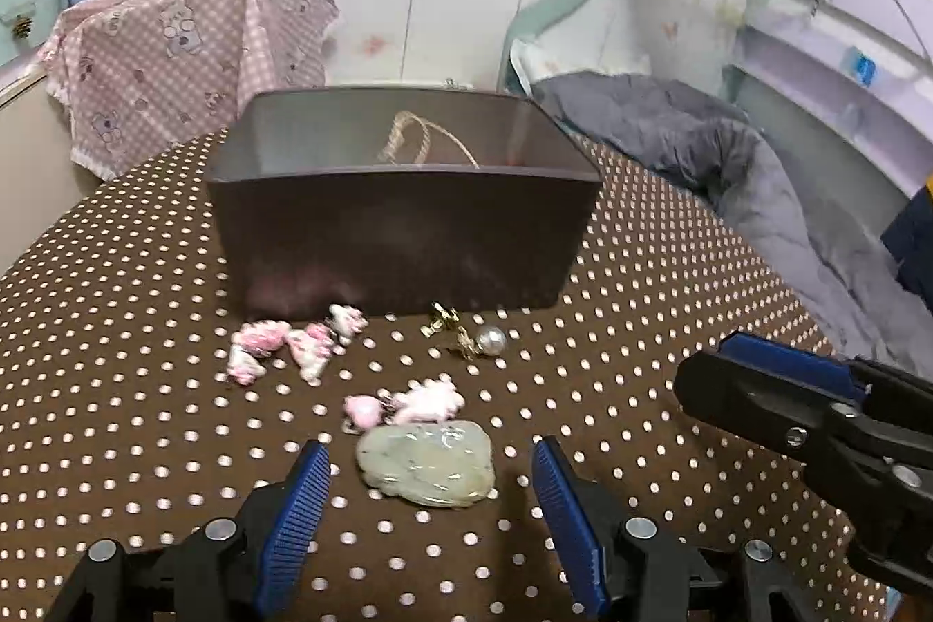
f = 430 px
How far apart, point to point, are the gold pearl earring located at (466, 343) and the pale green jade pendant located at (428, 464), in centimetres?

approximately 5.2 centimetres

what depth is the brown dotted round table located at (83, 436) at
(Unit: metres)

approximately 0.121 metres

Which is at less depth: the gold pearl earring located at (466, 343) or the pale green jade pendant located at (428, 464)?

the pale green jade pendant

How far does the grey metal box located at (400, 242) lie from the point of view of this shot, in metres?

approximately 0.150 metres

